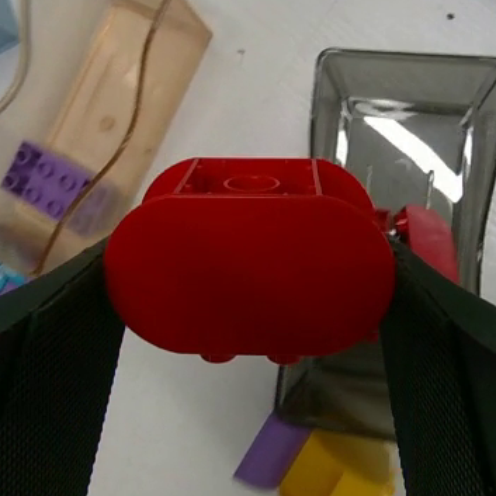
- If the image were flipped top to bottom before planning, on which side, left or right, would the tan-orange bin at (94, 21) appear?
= left
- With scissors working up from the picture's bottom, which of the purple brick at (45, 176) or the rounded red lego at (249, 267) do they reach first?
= the rounded red lego
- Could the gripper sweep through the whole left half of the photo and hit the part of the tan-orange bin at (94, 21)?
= yes
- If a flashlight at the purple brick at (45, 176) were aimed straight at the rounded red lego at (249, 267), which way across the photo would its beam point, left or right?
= right
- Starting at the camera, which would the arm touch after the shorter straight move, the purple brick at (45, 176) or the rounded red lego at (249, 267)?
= the rounded red lego
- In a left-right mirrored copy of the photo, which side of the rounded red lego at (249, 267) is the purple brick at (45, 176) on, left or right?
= right
